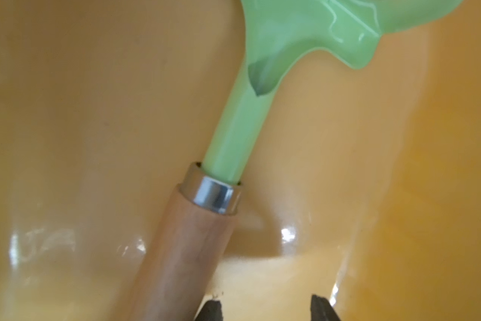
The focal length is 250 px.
Prompt: Which half of the picture would contain the part of the storage box at pixel (x=5, y=103), left or right, after a flip that keeps the top and bottom edges where they are?
Response: right

Prompt: Would the centre of the photo get closer to the storage box at pixel (x=5, y=103) if the storage box at pixel (x=5, y=103) were nudged slightly leftward?
Response: no

